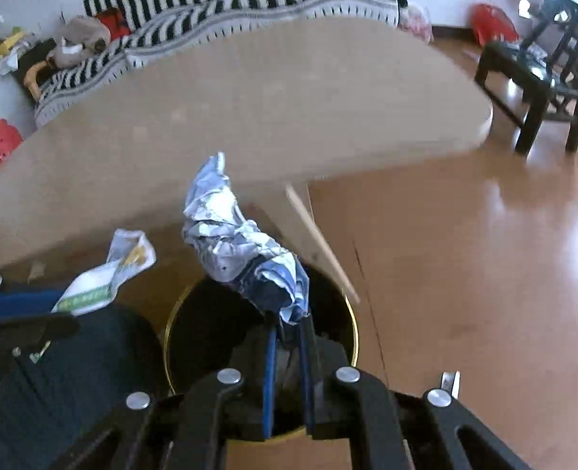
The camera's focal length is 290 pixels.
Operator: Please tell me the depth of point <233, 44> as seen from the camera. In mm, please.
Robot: 481 millimetres
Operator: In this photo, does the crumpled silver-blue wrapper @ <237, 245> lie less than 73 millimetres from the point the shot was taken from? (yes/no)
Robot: No
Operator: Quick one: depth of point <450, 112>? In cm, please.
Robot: 22.8 centimetres
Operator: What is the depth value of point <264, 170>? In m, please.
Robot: 0.216 metres
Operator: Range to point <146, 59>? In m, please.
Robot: 0.876 metres
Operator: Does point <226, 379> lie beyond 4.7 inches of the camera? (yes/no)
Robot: No
